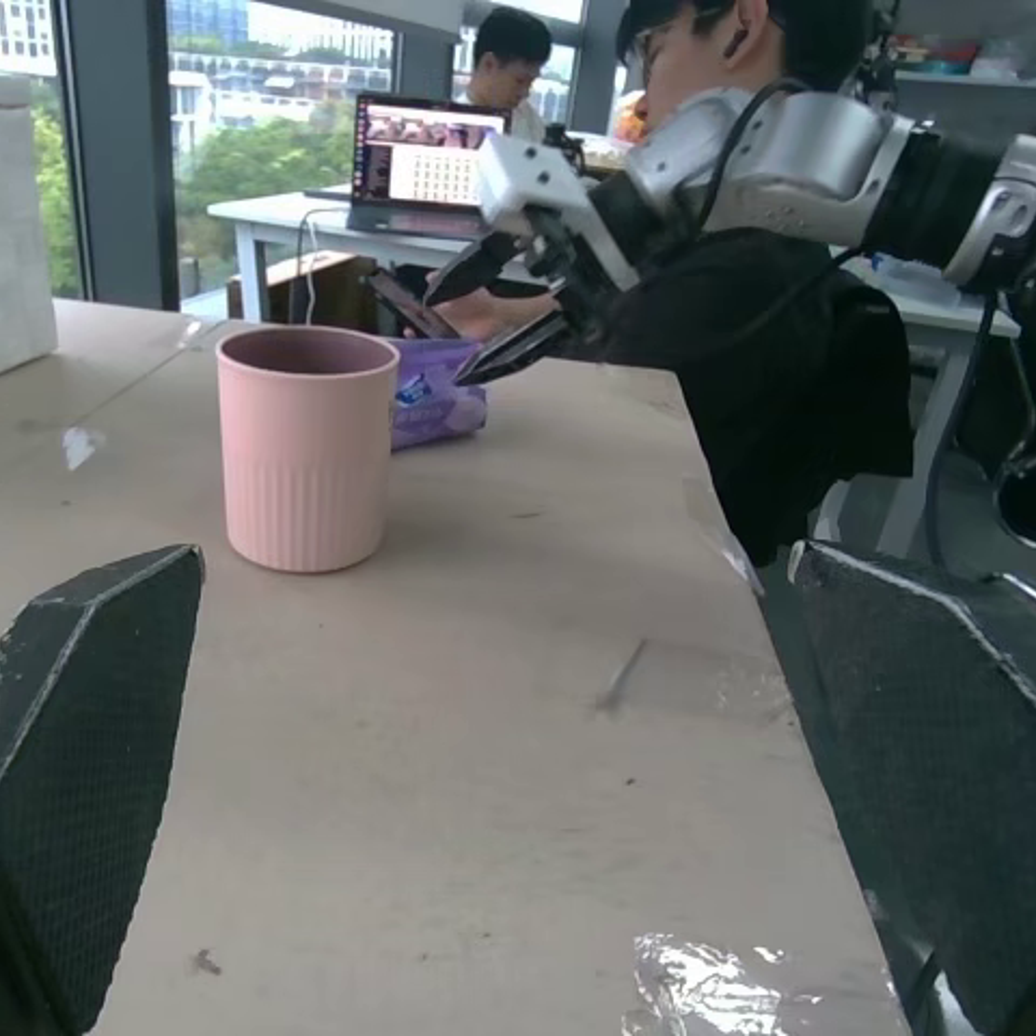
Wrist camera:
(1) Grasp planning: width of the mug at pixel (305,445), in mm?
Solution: Roughly 76 millimetres.
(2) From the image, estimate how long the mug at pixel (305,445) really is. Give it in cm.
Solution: 12.2 centimetres or so.
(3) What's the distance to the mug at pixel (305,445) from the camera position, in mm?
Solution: I'd say 363 millimetres.
